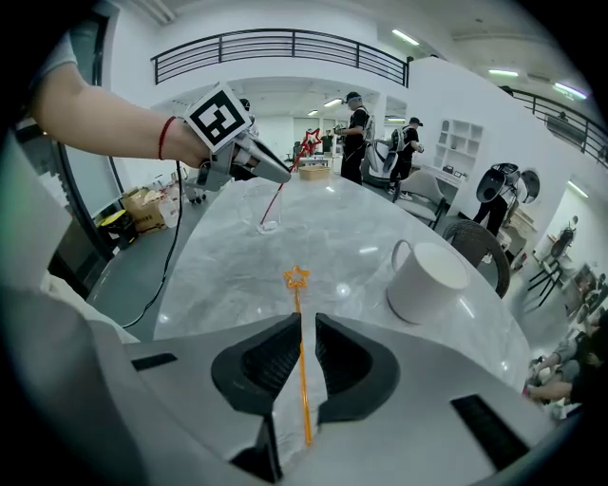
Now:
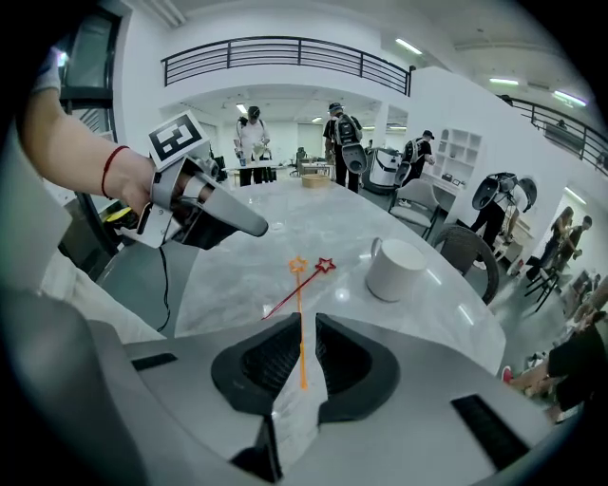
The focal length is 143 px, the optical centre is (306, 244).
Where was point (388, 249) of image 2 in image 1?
[420, 257]
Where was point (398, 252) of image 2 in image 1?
[435, 262]
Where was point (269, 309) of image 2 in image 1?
hidden
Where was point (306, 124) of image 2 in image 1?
[302, 118]
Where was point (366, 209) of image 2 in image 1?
[373, 202]
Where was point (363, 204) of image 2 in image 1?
[370, 198]
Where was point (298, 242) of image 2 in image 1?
[297, 245]
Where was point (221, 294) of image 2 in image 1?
[200, 319]
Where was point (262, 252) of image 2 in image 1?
[252, 259]
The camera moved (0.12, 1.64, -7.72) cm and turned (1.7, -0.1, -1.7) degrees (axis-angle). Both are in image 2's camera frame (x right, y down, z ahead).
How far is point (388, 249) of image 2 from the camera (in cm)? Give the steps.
In image 1: (420, 257)
Lens distortion: too large to triangulate
Depth by eye ≈ 22.0 cm
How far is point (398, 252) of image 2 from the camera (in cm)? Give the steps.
In image 1: (435, 262)
Lens distortion: too large to triangulate
Depth by eye ≈ 21.1 cm
